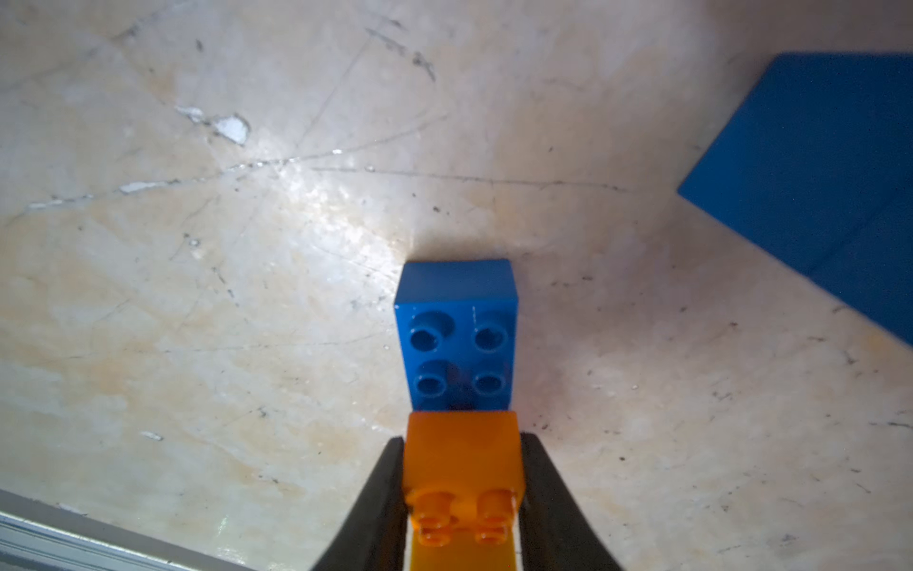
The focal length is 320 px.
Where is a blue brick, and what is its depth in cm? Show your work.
Position in the image: (454, 306)
Edge pixels: (399, 338), (515, 334)
Span in the image = sqrt((515 - 399)**2 + (338 - 334)**2) = 116 px
Physical span ~ 3.1 cm
Distance from the camera = focal length * physical span / span in the image = 320 * 3.1 / 116 = 8.6 cm
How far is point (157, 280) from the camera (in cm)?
9.8
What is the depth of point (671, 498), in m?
0.174
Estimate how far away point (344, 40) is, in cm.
6.8
